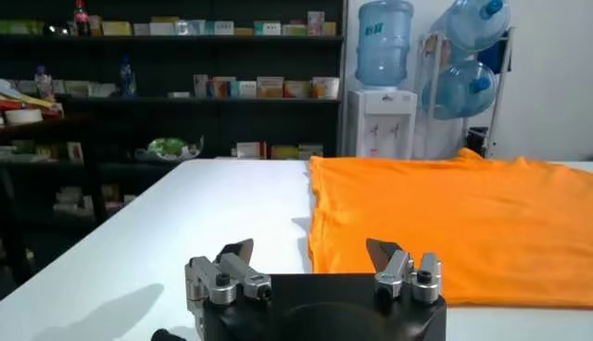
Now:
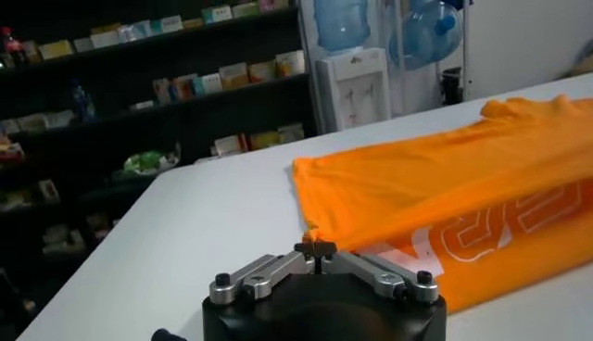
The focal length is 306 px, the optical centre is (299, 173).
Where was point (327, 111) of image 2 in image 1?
[350, 140]
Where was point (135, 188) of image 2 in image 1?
[155, 169]
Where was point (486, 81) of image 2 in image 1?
[511, 146]
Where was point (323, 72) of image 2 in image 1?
[354, 103]
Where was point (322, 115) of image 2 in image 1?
[345, 143]
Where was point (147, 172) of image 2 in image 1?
[168, 158]
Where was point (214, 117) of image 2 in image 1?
[242, 120]
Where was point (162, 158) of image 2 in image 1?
[184, 148]
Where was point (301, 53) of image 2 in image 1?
[337, 80]
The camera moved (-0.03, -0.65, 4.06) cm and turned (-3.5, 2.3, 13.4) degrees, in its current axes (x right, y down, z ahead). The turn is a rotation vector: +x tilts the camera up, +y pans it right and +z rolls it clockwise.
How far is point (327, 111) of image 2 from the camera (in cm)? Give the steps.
Same point in image 1: (350, 140)
Lens distortion: small
Corrected for the turn = (350, 140) rotated by (3.5, -2.3, -13.4) degrees = (327, 112)
Shift in y = 112 − 111 = 1 px, too small to triangulate
Estimated depth ≈ 163.8 cm
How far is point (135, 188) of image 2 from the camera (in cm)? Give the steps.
Same point in image 1: (155, 169)
Lens distortion: small
Corrected for the turn = (155, 169) rotated by (3.5, -2.3, -13.4) degrees = (141, 186)
Shift in x = 141 − 135 = 6 px, too small to triangulate
Estimated depth ≈ 160.9 cm
